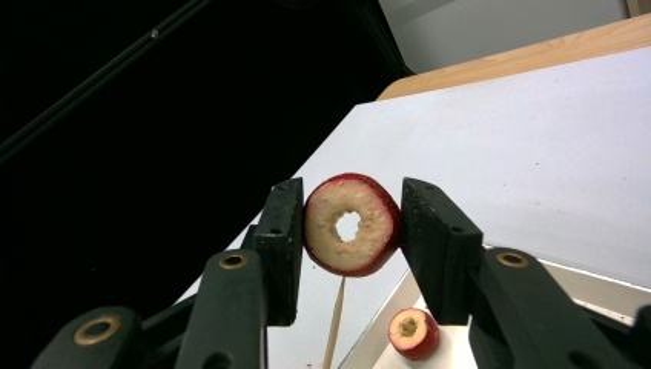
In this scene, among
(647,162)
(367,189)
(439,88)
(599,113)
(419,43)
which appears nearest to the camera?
(367,189)

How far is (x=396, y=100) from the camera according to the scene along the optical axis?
0.52 m

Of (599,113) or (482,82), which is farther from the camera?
(482,82)

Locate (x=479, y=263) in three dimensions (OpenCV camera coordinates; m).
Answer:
(0.033, 0.017, 0.071)

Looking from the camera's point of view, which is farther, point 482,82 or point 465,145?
point 482,82

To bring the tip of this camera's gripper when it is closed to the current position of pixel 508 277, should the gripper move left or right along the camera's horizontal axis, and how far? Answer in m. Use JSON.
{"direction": "right", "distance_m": 0.026}

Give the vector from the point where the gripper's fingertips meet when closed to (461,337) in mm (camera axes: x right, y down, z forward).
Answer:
(71, 83, 82)

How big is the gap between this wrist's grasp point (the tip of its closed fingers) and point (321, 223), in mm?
32

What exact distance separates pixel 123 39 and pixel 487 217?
1132 millimetres

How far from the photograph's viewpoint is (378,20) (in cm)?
141.7

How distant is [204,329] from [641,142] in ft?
0.92

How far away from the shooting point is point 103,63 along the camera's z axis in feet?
3.19

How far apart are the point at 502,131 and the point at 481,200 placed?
86 millimetres

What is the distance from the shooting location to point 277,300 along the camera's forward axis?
0.242 feet

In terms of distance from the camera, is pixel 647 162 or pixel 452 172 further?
pixel 452 172

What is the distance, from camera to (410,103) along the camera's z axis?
47.4 centimetres

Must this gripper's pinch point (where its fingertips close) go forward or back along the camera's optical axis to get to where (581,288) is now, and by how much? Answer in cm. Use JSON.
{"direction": "forward", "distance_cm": 5.4}

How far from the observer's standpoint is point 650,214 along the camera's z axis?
0.595 feet

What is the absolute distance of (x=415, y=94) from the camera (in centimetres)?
48.8

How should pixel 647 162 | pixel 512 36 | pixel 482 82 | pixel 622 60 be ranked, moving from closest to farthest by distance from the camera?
pixel 647 162 → pixel 622 60 → pixel 482 82 → pixel 512 36

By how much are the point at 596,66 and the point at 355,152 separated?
0.893 feet

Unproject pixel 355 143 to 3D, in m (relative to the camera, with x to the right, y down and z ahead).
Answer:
(0.045, -0.060, 0.494)

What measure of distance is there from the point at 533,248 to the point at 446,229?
17.4cm

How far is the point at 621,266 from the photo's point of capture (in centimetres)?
17.2

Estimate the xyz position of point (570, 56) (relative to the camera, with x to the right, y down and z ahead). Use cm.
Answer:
(25.9, -13.5, 35.0)

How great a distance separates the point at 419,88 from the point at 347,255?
504mm

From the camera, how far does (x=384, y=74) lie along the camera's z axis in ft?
4.93
